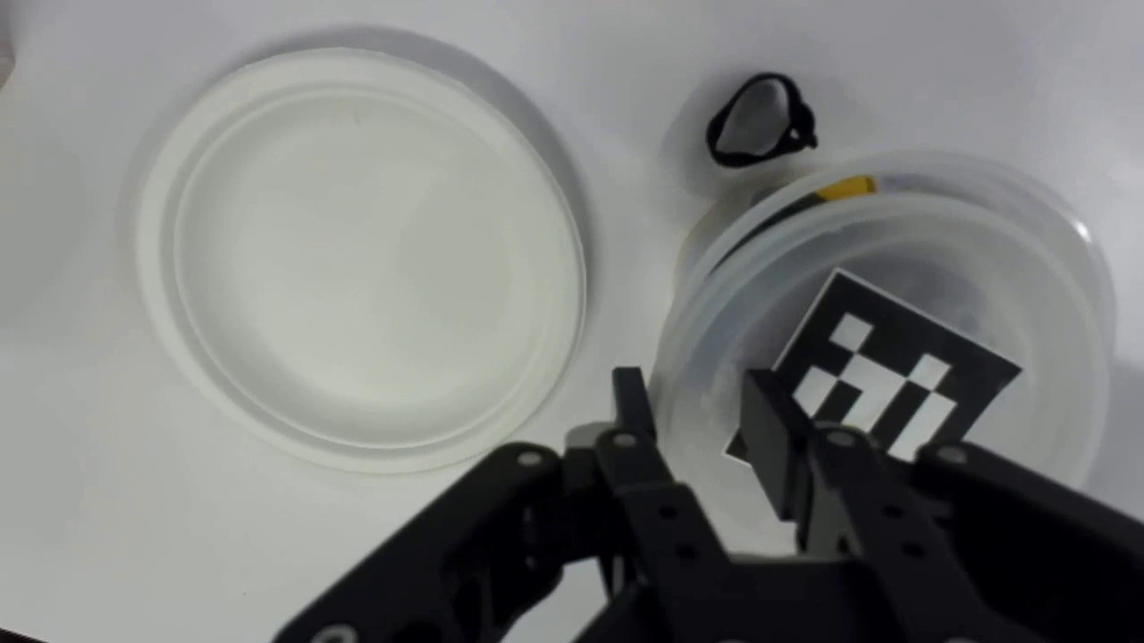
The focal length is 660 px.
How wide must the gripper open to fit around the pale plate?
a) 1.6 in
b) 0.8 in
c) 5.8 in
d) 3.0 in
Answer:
c
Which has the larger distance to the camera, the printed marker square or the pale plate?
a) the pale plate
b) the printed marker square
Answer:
a
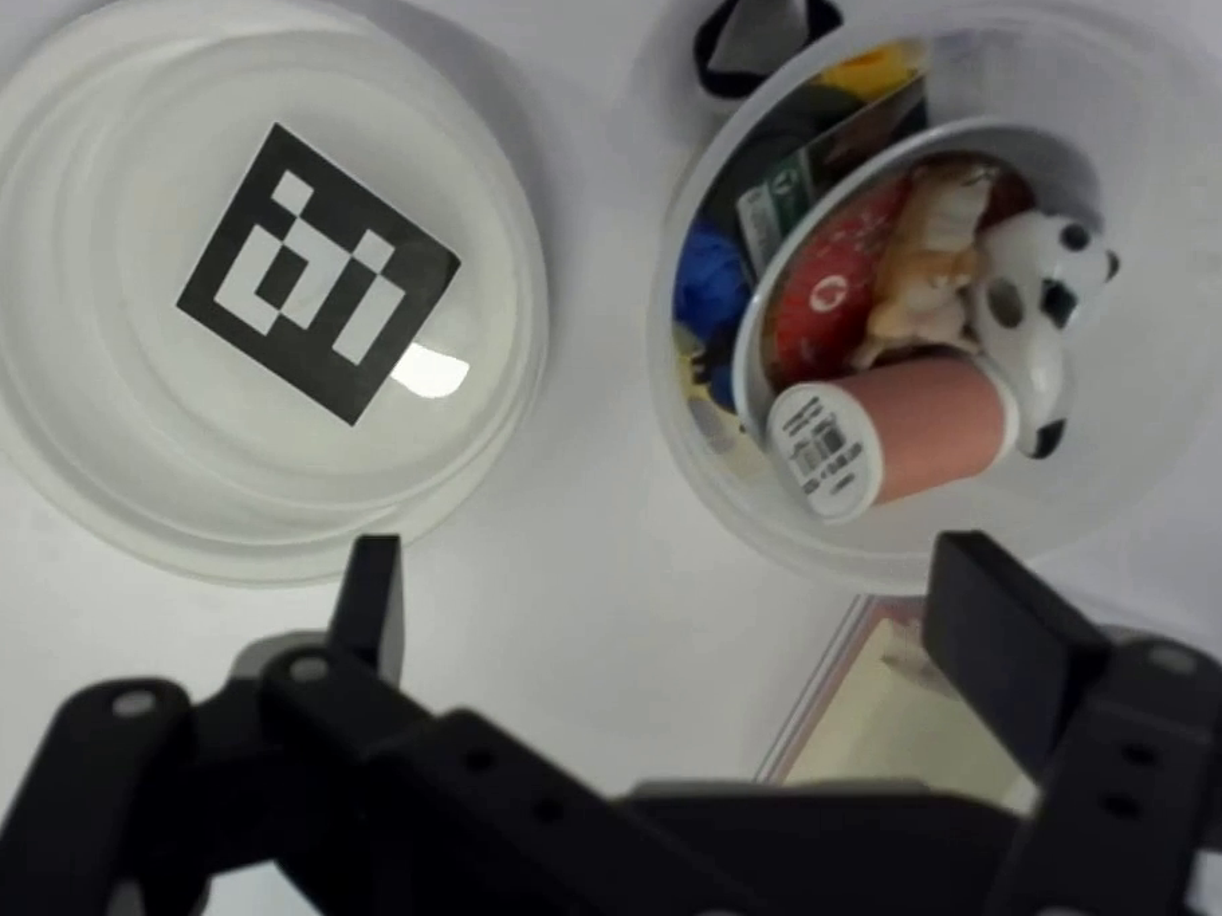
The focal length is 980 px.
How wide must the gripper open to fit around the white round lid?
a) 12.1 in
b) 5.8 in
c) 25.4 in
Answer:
b
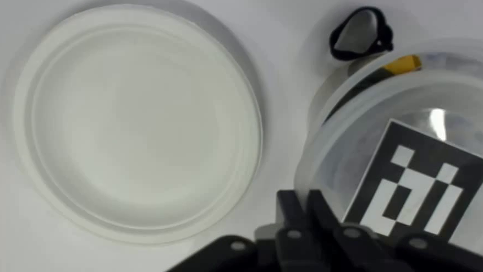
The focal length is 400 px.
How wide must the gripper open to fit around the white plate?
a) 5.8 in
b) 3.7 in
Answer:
a
